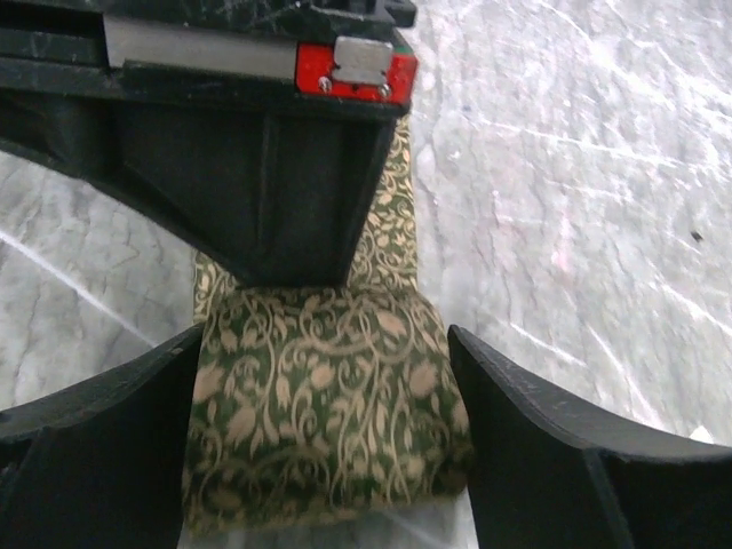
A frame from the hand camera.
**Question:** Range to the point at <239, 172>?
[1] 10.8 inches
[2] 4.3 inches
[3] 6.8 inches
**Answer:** [2]

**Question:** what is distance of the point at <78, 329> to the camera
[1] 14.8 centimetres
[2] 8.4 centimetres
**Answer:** [1]

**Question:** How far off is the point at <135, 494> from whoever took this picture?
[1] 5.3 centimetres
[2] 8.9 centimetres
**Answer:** [2]

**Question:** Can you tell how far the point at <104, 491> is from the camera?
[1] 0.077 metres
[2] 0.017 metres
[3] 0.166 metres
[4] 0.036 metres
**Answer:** [1]

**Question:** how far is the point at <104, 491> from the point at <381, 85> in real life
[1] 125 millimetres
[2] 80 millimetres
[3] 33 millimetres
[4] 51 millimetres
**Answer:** [2]

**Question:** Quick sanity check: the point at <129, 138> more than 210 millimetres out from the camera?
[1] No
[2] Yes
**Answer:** [1]

